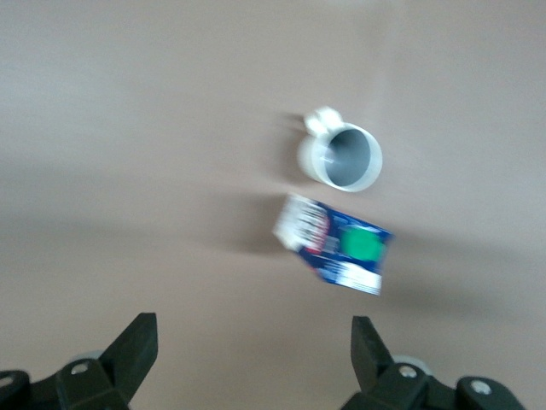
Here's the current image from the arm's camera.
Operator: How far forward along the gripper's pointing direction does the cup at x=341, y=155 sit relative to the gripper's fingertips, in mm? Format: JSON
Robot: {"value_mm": 363}
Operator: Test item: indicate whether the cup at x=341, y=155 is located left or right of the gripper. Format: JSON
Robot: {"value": "right"}
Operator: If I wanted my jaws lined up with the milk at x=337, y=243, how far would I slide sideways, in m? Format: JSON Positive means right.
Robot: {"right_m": 0.080}
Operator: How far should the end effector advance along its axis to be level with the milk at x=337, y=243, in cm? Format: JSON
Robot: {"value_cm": 21.1}
